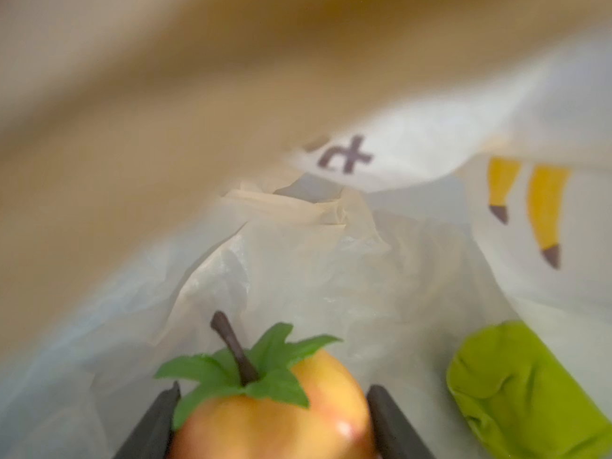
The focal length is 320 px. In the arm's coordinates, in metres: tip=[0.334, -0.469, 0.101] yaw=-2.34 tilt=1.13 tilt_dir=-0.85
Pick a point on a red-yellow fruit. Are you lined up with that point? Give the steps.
Red-yellow fruit: at (261, 457)
Where the gripper would land if it went straight down: (262, 412)
Offset right in the image ≈ -0.005 m
Offset up in the image ≈ -0.012 m
Image right, in the arm's axes = (cos(yaw), sin(yaw)) = (cos(-2.34), sin(-2.34)) = (-0.696, -0.718)
Image up, in the arm's axes = (-sin(yaw), cos(yaw)) = (0.718, -0.696)
Move = offset right × image right + offset up × image up = -0.005 × (-0.696, -0.718) + (-0.012) × (0.718, -0.696) = (-0.005, 0.012) m
Target = tip + move = (0.334, -0.469) + (-0.005, 0.012) = (0.329, -0.457) m
Length of the move = √((-0.005)² + 0.012²) = 0.013 m
Lined up (within 0.02 m)? 0.013 < 0.02, so yes
